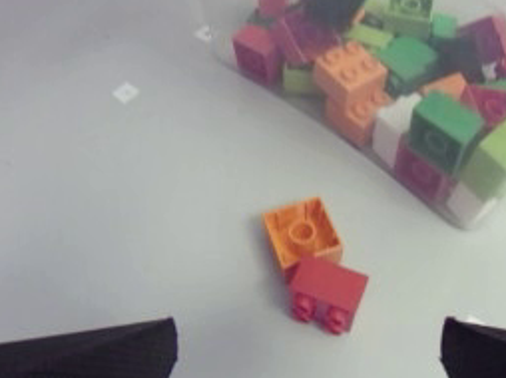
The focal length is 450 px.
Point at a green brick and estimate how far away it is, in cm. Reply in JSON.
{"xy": [445, 128], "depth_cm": 19.5}
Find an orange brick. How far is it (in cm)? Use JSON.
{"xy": [347, 68], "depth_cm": 21.0}
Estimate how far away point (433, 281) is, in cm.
23.4
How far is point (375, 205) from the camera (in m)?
0.26
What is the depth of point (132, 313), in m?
0.22
